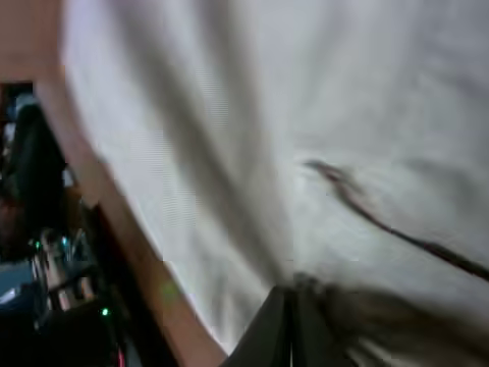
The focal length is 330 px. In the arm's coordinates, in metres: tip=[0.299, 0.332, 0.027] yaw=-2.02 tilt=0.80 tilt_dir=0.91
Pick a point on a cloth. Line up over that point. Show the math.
Cloth: pixel (446, 96)
Going straight down, the gripper lands at: (361, 260)
Gap right in the image ≈ 0.022 m
Gap up in the image ≈ 0.058 m
Image right, in the arm's axes = (cos(yaw), sin(yaw)) = (cos(-2.02), sin(-2.02)) = (-0.434, -0.901)
Image up, in the arm's axes = (-sin(yaw), cos(yaw)) = (0.901, -0.434)
Move = gap right × image right + gap up × image up = 0.022 × (-0.434, -0.901) + 0.058 × (0.901, -0.434) = (0.043, -0.045) m
Goal = tip + move = (0.299, 0.332) + (0.043, -0.045) = (0.342, 0.287) m
Distance to move = √(0.043² + (-0.045)²) = 0.062 m
Already lined up (within 0.02 m)? 0.062 ≥ 0.02, so no
